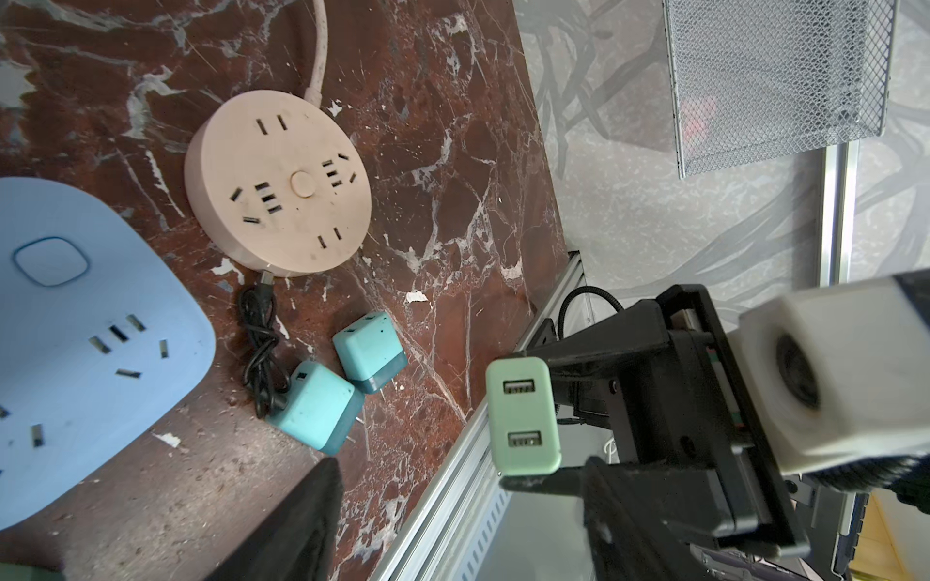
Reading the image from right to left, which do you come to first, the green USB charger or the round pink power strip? The green USB charger.
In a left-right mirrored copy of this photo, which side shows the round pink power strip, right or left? Right.
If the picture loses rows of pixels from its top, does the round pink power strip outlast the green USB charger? No.
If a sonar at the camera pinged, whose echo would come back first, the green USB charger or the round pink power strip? The green USB charger.
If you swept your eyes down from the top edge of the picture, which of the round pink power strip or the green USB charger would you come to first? The round pink power strip.
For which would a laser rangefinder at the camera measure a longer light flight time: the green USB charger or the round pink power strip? The round pink power strip.
